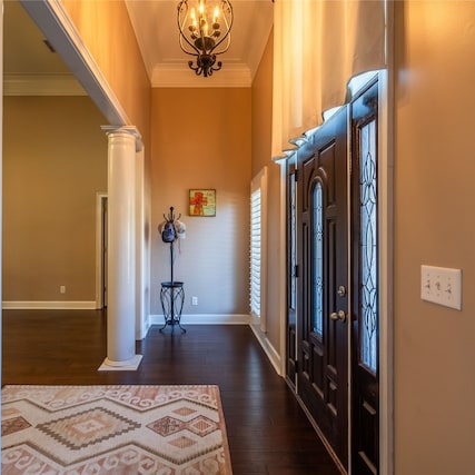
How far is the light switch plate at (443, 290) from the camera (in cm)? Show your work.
Opposite edges: (421, 265), (460, 310)
Actual span ≈ 19.5 cm
Apparent span = √((460 - 421)² + (310 - 265)²) = 60 px
Focal length ≈ 310 px
Depth = focal length × actual span / apparent span = 310 × 19.5 / 60 = 100.8 cm
